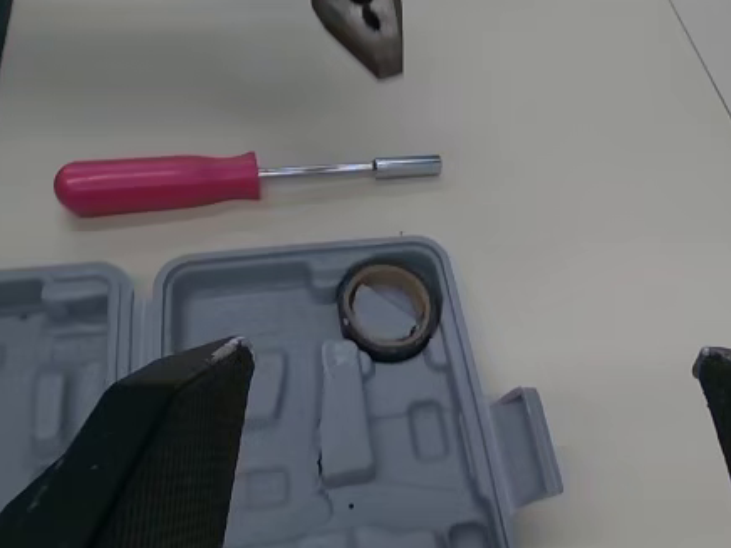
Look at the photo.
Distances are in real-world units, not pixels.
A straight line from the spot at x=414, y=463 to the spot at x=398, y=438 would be 1 cm long.
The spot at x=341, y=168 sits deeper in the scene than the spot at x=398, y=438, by 8 cm.
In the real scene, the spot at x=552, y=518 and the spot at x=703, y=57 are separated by 30 cm, point to point.
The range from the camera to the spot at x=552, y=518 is 23 cm.
